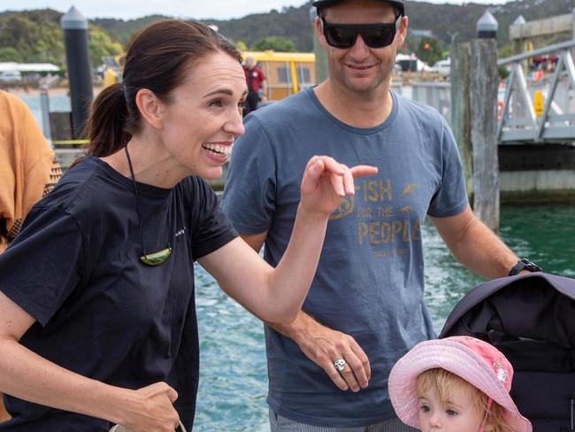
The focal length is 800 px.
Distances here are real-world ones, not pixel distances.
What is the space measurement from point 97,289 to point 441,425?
1.17m

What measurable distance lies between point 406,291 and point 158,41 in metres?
1.21

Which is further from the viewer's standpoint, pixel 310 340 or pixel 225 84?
pixel 310 340

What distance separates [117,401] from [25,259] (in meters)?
0.37

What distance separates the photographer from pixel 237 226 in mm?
2609

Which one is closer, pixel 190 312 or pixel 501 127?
pixel 190 312

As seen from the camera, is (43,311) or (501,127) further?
(501,127)

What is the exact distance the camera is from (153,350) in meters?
2.00

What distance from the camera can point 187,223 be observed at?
7.10 ft

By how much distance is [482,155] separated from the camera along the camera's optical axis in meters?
12.1

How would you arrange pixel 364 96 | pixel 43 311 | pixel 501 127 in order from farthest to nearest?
pixel 501 127 → pixel 364 96 → pixel 43 311

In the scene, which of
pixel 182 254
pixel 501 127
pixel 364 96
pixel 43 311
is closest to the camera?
pixel 43 311

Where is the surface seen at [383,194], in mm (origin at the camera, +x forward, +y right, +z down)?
(2600, 313, -71)

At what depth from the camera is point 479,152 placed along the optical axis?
12062mm

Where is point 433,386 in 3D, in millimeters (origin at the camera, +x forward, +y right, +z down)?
(2430, 446, 519)

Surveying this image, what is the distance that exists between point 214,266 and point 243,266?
9 cm

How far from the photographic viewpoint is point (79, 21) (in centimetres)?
1266

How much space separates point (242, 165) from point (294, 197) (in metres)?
0.20

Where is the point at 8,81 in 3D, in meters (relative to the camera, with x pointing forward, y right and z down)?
(60.78, -21.28, -10.22)

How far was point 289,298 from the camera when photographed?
2.14m

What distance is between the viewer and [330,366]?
2350 millimetres

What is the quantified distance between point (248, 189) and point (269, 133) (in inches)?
7.7

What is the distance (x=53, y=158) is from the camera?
9.22 feet
